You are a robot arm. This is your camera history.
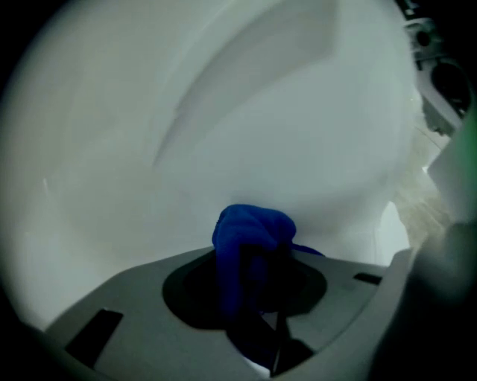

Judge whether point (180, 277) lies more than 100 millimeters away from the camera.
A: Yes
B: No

B

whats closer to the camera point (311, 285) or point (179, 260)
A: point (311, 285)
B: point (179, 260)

A

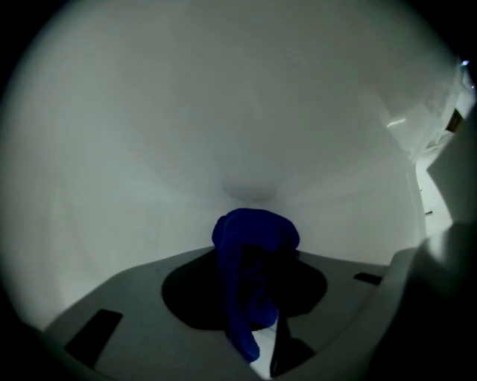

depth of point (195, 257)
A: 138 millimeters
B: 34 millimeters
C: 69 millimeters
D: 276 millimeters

C

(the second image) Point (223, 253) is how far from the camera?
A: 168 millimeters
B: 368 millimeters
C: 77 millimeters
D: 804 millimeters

C

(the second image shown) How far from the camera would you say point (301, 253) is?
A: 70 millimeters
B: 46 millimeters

A

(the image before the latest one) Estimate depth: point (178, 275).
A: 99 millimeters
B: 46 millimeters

B

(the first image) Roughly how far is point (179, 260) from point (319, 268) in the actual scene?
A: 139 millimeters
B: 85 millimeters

B

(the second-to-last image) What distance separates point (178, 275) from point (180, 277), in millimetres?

2 millimeters

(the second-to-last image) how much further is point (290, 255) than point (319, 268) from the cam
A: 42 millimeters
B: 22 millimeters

B

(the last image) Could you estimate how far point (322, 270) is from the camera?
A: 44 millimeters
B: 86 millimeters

A

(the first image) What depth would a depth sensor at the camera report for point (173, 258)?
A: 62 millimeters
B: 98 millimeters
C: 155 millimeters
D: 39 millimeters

A

